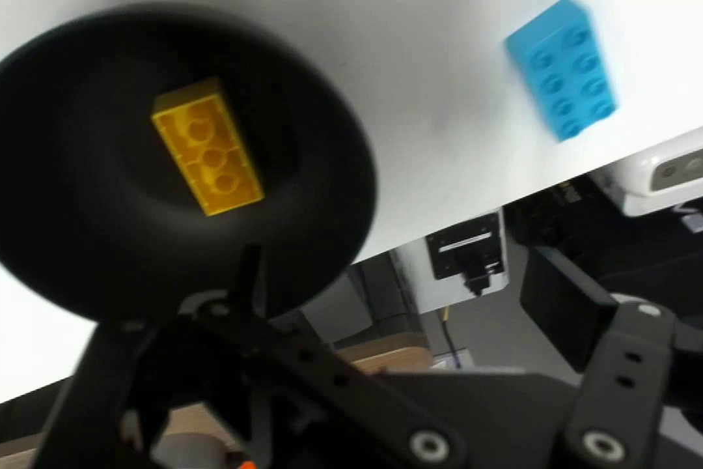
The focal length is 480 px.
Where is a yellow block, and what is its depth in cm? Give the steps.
Pixel: (209, 155)
Edges: (180, 88), (231, 209)
Size in the image = sqrt((231 - 180)^2 + (209 - 88)^2) = 131 px
Real size: about 6.0 cm
Distance = focal length * real size / size in the image = 480 * 6.0 / 131 = 22.0 cm
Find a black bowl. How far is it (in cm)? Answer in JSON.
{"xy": [94, 183], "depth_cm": 25.0}
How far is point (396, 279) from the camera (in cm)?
95.3
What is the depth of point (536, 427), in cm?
8.1
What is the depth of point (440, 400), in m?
0.087
